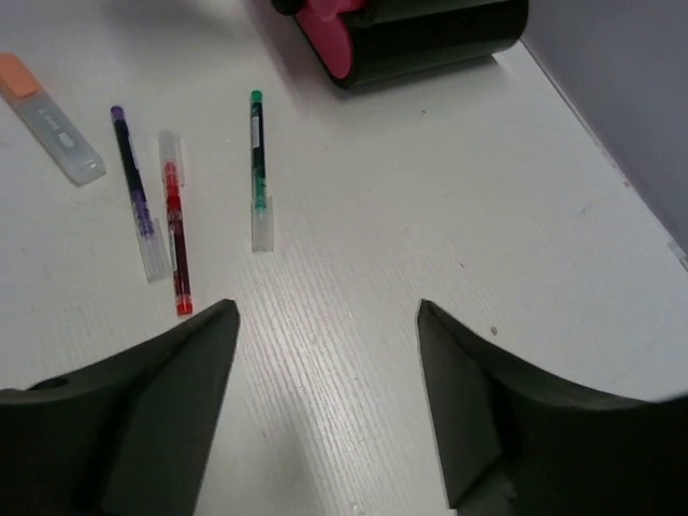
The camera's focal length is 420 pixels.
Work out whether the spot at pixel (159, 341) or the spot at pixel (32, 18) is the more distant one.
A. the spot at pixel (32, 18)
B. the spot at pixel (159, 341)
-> A.
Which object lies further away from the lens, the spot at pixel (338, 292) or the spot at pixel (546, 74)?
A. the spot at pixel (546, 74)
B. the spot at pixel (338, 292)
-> A.
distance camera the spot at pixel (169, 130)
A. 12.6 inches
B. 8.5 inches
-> A.
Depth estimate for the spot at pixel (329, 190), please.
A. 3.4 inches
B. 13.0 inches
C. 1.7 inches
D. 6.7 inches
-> B.
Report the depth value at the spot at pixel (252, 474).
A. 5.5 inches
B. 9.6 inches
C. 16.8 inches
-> B.
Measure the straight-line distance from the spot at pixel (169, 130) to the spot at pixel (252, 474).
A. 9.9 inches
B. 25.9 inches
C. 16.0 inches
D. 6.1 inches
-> A.
